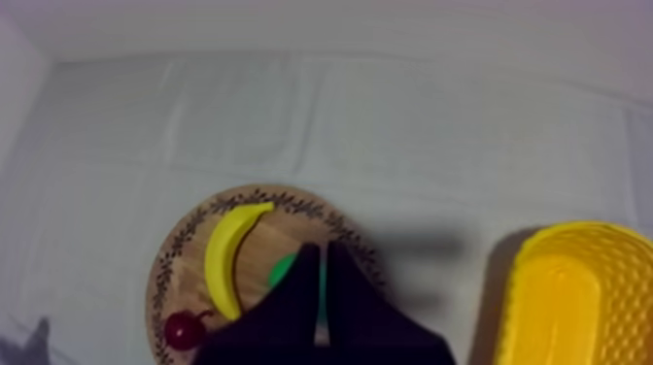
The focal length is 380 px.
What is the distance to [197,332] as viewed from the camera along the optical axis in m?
0.39

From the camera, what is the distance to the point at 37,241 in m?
0.51

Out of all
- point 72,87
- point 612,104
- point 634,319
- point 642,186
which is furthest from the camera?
point 72,87

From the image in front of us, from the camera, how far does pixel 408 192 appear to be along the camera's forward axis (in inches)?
17.34

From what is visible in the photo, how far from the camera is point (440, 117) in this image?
1.539ft

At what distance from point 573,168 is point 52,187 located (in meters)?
0.82

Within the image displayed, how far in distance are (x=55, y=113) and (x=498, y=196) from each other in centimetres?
80.5

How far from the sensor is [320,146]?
479 millimetres

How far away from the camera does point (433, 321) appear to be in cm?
38.3

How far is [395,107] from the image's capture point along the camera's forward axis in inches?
19.05

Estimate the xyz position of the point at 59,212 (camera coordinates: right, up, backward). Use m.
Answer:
(-0.473, -0.048, -0.516)

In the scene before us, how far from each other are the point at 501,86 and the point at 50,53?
90.2 cm

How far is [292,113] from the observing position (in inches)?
19.82

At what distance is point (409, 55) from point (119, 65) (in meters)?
0.53

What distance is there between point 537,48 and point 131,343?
0.67 metres

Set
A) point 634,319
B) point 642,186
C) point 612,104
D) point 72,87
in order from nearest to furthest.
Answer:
point 634,319, point 642,186, point 612,104, point 72,87

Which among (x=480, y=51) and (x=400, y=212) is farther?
(x=480, y=51)

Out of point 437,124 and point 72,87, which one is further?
point 72,87

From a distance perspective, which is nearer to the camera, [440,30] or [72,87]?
[440,30]

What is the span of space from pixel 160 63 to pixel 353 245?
1.516 feet

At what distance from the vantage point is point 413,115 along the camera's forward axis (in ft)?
1.56

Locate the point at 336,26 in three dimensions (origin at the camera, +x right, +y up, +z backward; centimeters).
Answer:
(-0.1, 22.1, -49.8)

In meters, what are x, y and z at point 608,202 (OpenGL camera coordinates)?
(0.348, -0.023, -0.394)
